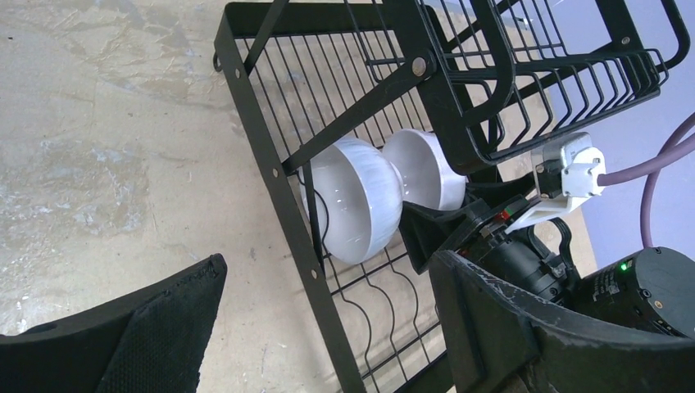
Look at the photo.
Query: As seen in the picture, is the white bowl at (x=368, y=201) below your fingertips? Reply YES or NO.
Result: NO
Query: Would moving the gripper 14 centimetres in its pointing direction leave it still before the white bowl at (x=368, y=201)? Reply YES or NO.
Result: NO
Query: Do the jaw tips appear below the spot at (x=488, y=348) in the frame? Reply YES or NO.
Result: NO
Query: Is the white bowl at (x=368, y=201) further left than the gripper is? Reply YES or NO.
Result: NO
